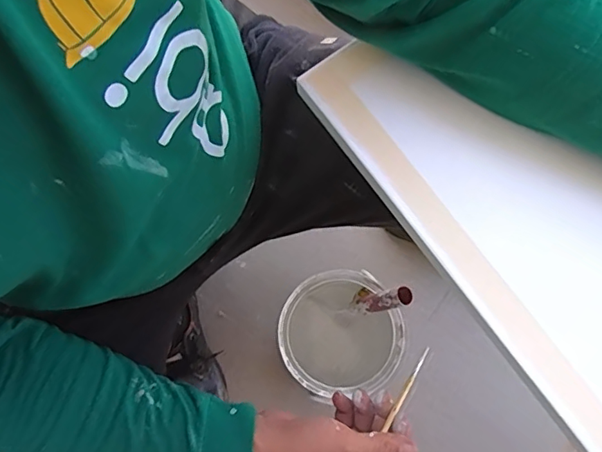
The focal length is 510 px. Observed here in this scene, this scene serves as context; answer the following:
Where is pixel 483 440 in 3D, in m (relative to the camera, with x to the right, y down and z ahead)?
(0.304, 0.355, 0.839)

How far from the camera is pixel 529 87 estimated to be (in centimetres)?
29.9

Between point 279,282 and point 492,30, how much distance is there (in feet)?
2.209

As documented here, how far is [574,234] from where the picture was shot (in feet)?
1.200

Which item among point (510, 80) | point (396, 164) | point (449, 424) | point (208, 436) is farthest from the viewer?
point (449, 424)

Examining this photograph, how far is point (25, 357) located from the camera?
15.70 inches

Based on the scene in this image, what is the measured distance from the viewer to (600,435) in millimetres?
305

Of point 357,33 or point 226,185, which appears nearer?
point 357,33

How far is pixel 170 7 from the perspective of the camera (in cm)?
26.2

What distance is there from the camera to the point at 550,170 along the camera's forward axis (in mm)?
358

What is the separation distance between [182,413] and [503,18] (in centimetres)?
36.1

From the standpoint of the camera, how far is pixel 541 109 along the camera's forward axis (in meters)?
0.305

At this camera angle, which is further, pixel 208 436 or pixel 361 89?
pixel 208 436

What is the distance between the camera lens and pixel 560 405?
31.1 centimetres

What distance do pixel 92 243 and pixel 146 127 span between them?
0.102 m

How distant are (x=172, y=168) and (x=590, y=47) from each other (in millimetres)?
262

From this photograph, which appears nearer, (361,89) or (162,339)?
(361,89)

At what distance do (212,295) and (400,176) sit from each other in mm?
611

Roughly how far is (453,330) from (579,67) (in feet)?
2.148

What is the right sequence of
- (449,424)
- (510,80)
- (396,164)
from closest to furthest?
(510,80)
(396,164)
(449,424)

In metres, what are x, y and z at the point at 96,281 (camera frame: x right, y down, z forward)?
(-0.159, 0.043, 0.395)

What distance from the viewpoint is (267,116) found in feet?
1.581

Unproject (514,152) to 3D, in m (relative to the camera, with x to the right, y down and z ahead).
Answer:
(0.154, -0.053, 0.364)
